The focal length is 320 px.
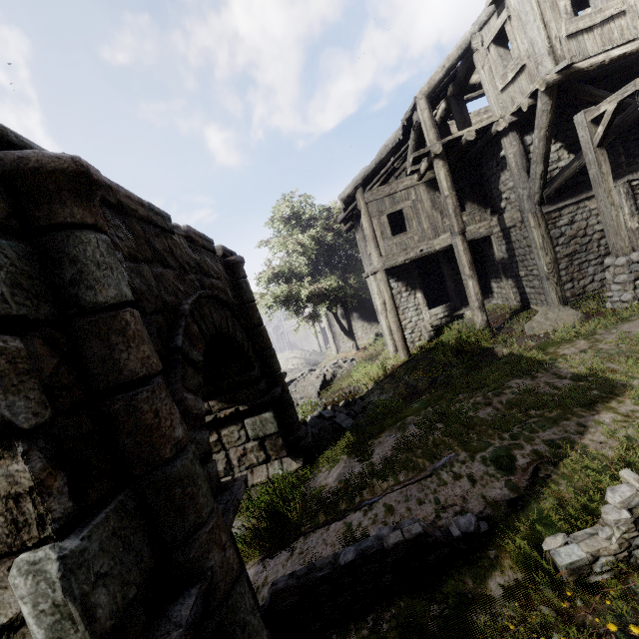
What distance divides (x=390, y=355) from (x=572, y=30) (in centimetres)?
1191

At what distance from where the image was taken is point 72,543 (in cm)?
181

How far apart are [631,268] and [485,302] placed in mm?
7407

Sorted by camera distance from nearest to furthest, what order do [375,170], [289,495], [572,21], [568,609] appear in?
[568,609], [289,495], [572,21], [375,170]

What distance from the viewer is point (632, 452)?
139 inches

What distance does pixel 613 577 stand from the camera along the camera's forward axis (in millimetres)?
2883

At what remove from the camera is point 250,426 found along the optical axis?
742cm

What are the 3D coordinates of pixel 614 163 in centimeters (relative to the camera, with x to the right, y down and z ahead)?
(887, -470, 960)

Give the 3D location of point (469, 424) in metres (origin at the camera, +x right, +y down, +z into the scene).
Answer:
(2.70, 1.89, 5.73)

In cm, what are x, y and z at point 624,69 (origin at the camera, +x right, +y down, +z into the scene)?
(799, -655, 837)

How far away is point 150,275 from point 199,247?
95.5 inches

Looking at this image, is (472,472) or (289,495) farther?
(289,495)

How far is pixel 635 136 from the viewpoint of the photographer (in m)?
9.51

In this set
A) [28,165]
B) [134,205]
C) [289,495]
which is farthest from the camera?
[289,495]

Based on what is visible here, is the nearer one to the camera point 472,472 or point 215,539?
point 215,539

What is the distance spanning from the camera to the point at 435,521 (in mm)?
4027

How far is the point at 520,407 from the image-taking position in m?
5.49

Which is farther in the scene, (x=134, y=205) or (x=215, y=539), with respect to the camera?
(x=134, y=205)

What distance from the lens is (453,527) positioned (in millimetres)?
3492

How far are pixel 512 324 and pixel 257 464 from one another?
8.89 meters

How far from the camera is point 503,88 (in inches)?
376

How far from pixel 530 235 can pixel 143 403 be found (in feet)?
38.1

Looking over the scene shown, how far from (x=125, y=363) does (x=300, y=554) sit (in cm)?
415
